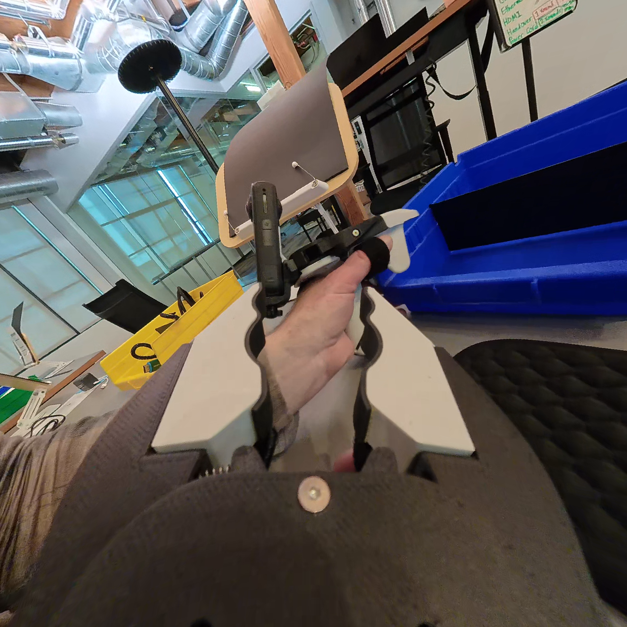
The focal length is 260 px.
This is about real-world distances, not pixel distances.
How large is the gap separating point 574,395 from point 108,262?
5861mm

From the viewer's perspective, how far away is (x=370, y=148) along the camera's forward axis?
6.542 ft

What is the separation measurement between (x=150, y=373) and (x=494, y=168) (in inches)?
26.12

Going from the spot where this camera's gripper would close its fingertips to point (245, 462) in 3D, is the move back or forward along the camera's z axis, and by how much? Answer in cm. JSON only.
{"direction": "back", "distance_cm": 9.5}

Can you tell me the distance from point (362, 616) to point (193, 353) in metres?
0.075

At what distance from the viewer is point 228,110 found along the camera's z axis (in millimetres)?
4403

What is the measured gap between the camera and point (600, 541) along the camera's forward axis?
0.105 meters

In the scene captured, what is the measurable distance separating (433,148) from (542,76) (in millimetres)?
2748

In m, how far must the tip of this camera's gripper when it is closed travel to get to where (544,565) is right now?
0.128

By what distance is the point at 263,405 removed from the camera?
0.237 feet

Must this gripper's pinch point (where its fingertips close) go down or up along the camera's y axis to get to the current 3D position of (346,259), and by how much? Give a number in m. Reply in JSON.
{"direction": "up", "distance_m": 0.037}

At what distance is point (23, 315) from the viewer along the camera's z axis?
390.5cm

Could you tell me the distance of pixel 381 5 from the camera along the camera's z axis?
3075 mm

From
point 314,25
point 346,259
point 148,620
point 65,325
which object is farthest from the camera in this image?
point 65,325

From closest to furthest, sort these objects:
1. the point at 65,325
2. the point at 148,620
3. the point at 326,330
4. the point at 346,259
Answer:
1. the point at 148,620
2. the point at 326,330
3. the point at 346,259
4. the point at 65,325

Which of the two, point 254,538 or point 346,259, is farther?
point 346,259

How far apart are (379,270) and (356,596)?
230 millimetres

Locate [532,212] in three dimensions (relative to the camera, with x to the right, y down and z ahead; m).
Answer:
(0.244, -0.113, 0.293)

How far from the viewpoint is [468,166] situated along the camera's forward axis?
0.405 meters

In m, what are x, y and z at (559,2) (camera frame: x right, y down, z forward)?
(0.867, -1.096, 0.927)

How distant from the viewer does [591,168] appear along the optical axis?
24.7 cm

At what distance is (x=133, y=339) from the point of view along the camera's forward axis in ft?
2.047

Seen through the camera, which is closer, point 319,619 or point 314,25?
point 319,619

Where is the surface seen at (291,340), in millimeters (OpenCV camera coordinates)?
(-18, 22, 221)

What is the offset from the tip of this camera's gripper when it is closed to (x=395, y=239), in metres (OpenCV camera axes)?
(0.080, -0.059, 0.107)

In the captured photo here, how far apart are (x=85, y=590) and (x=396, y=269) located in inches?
10.45
